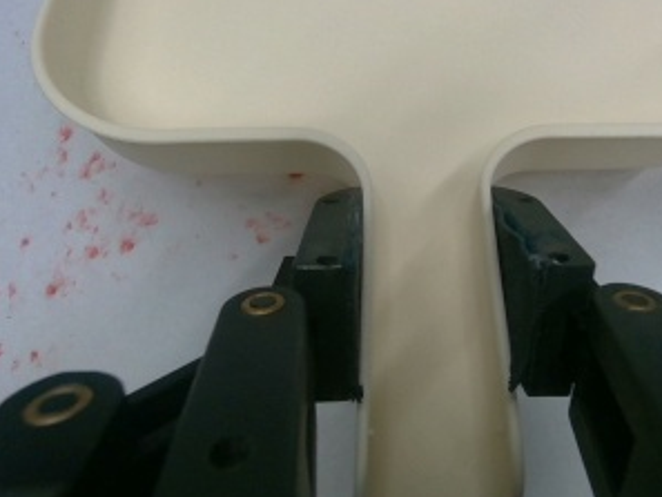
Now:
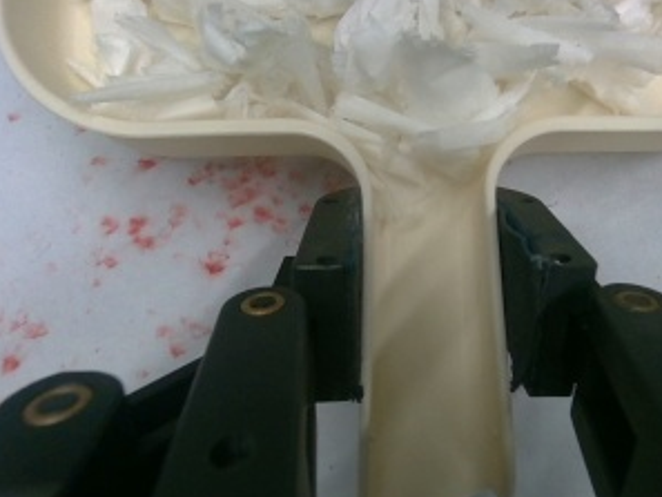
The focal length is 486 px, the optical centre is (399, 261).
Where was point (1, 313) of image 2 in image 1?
[121, 205]
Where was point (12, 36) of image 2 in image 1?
out of view
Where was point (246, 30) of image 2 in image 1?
out of view
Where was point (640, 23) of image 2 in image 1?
out of view
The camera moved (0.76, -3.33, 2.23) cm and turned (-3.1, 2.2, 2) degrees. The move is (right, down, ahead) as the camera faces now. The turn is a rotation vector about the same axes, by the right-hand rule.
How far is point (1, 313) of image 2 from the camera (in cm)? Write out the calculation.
In image 1: (121, 205)
Lens distortion: small
With the camera's turn undone = (121, 205) rotated by (3.1, -2.2, -2) degrees = (91, 187)
Disparity in y = 187 − 313 = -126 px
Pixels from centre = 187 − 261 = -74 px
Depth = (focal length × move down − pixels from centre × move ahead) / disparity = (486 × (-3.33) − (-74) × 2.23) / (-126) = (-1618.38 − (-165.02)) / (-126) = -1453.36 / (-126) = 11.5 cm
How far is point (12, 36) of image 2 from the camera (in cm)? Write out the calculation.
In image 1: out of view, so can't triangulate
Estimated depth ≈ 9.2 cm
